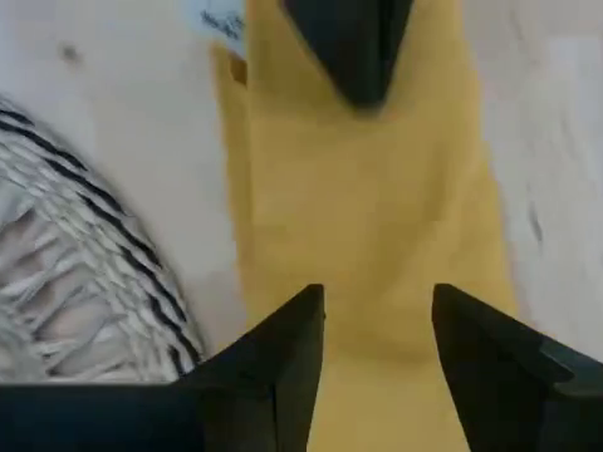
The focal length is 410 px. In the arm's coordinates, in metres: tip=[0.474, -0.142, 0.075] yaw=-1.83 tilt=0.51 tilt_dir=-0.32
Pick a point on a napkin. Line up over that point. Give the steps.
Napkin: pixel (362, 215)
Spot straight below the gripper: (357, 294)
Gap right in the image ≈ 0.002 m
Gap up in the image ≈ 0.036 m
Image right, in the arm's axes = (cos(yaw), sin(yaw)) = (cos(-1.83), sin(-1.83)) = (-0.256, -0.967)
Image up, in the arm's axes = (-sin(yaw), cos(yaw)) = (0.967, -0.256)
Move = gap right · image right + gap up · image up = 0.002 · (-0.256, -0.967) + 0.036 · (0.967, -0.256) = (0.034, -0.011) m
Goal = tip + move = (0.474, -0.142) + (0.034, -0.011) = (0.508, -0.153) m
Distance to move = √(0.034² + (-0.011)²) = 0.036 m
Lined up before moving (within 0.02 m)? 0.036 ≥ 0.02, so no
